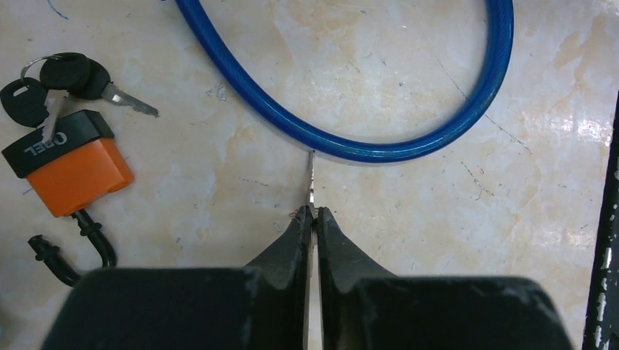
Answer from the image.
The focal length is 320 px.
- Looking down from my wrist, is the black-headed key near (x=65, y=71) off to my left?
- Yes.
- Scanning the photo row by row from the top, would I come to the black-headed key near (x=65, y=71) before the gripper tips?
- Yes.
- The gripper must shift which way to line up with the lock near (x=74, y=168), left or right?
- Left.
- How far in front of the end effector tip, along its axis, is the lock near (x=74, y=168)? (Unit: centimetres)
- ~2.2 centimetres.
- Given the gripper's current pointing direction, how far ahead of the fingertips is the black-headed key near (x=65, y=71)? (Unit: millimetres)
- ~62 millimetres.
